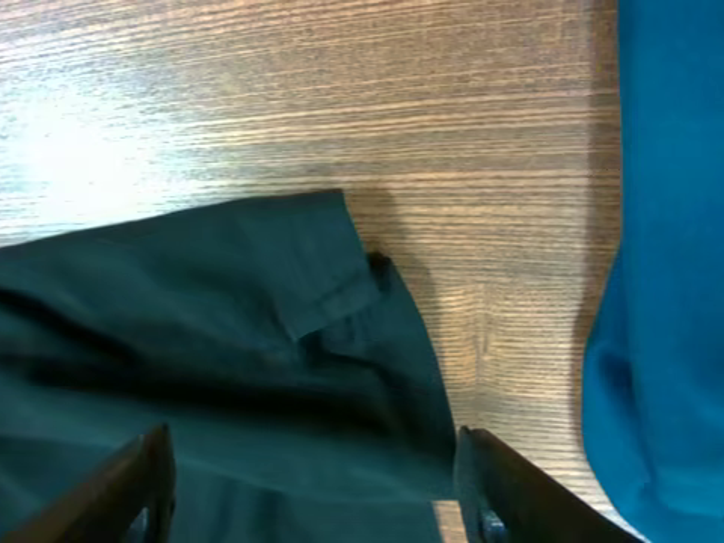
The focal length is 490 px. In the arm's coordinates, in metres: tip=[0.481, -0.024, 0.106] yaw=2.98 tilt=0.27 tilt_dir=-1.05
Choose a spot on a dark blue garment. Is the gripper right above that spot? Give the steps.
Dark blue garment: pixel (697, 409)
Where the gripper would land: (373, 300)
Gap right in the picture ~ 0.112 m
Gap up in the picture ~ -0.026 m
Picture right, in the arm's axes = (cos(yaw), sin(yaw)) = (cos(2.98), sin(2.98)) = (-0.987, 0.161)
Picture up, in the arm's axes = (-sin(yaw), cos(yaw)) = (-0.161, -0.987)
Move = gap right * picture right + gap up * picture up = 0.112 * (-0.987, 0.161) + (-0.026) * (-0.161, -0.987) = (-0.106, 0.044) m
Goal = tip + move = (0.481, -0.024) + (-0.106, 0.044) = (0.375, 0.020) m
Length of the move = sqrt((-0.106)**2 + 0.044**2) = 0.115 m
Lined up (within 0.02 m)? 0.115 >= 0.02, so no
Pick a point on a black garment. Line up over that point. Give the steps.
Black garment: pixel (214, 322)
Where the gripper would land: (373, 300)
Gap right in the picture ~ -0.070 m
Gap up in the picture ~ -0.016 m
Picture right, in the arm's axes = (cos(yaw), sin(yaw)) = (cos(2.98), sin(2.98)) = (-0.987, 0.161)
Picture up, in the arm's axes = (-sin(yaw), cos(yaw)) = (-0.161, -0.987)
Move = gap right * picture right + gap up * picture up = -0.070 * (-0.987, 0.161) + (-0.016) * (-0.161, -0.987) = (0.072, 0.005) m
Goal = tip + move = (0.481, -0.024) + (0.072, 0.005) = (0.553, -0.019) m
Length of the move = sqrt(0.072**2 + 0.005**2) = 0.072 m
Lined up before moving (within 0.02 m)? 0.072 >= 0.02, so no
